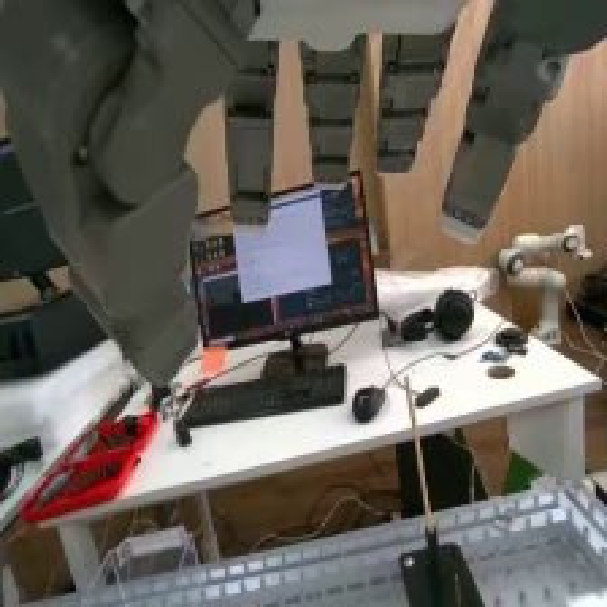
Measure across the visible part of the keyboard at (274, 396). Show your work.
Real size: about 42.5 cm
Endpoints: (189, 411), (344, 384)
Size in the image = sqrt((344 - 189)^2 + (411 - 384)^2) = 157 px
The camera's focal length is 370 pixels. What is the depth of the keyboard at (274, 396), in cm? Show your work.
Distance from the camera = focal length * real size / size in the image = 370 * 42.5 / 157 = 100.2 cm
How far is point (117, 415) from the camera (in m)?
1.17
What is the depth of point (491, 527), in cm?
43.3
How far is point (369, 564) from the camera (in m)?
0.43
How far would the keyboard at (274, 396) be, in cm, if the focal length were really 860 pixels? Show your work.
Distance from the camera = focal length * real size / size in the image = 860 * 42.5 / 157 = 232.8 cm
